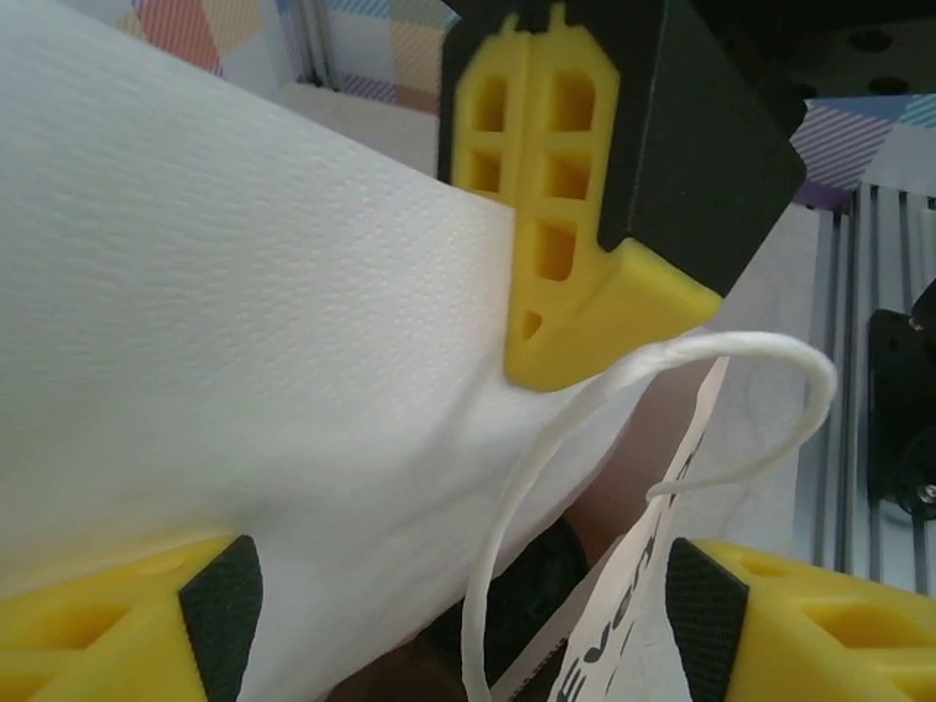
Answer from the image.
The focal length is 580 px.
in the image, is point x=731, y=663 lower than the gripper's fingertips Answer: yes
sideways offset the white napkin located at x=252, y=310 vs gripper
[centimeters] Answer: left by 2.8 cm
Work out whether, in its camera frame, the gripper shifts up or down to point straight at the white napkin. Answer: up
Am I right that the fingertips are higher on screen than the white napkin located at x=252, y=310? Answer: no
